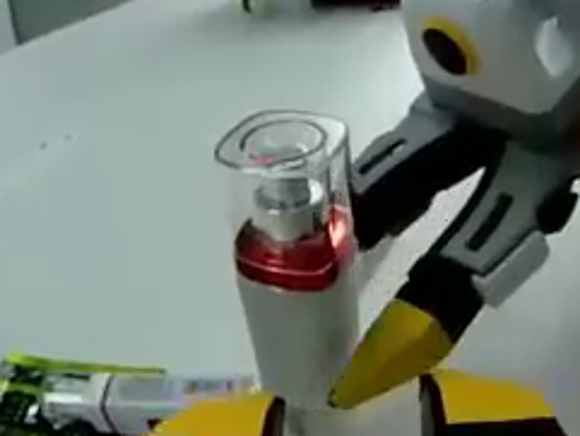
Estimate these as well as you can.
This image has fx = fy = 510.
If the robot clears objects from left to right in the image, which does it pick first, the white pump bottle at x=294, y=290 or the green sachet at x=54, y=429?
the green sachet
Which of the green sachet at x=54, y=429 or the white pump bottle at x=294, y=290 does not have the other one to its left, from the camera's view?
the green sachet
